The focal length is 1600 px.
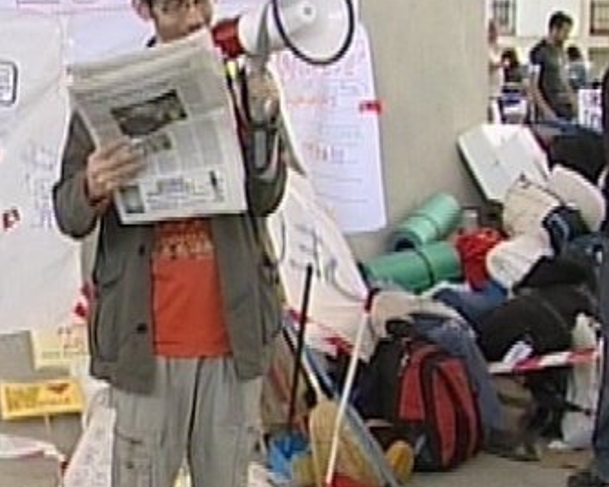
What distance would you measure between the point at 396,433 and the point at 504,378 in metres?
0.67

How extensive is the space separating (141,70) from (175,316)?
1.79 ft

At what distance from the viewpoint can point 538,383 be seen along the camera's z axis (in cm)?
564

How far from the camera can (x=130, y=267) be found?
10.7 ft

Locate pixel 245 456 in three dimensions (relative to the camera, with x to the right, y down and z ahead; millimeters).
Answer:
(-126, 452, 3403)

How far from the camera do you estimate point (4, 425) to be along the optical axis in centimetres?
512

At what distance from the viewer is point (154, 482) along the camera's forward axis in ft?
10.9

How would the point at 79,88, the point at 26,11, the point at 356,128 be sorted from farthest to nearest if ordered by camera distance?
1. the point at 356,128
2. the point at 26,11
3. the point at 79,88

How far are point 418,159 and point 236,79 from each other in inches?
124

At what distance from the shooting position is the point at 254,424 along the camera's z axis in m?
3.42

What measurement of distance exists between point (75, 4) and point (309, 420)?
152cm

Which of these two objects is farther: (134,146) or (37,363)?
(37,363)

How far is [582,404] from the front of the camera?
5.59m

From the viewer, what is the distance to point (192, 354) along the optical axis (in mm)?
3280

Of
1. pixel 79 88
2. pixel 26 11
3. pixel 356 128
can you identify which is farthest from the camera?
pixel 356 128

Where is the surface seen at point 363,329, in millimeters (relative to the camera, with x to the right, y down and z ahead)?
(193, 281, 5286)

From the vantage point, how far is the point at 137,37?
5.21m

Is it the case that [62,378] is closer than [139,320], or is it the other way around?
[139,320]

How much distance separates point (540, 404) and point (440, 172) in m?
1.18

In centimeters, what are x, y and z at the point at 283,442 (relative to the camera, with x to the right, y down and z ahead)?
(-7, 62, 502)

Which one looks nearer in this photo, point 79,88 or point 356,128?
point 79,88

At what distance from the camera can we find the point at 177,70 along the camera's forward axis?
3009 millimetres

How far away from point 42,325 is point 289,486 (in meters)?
0.98
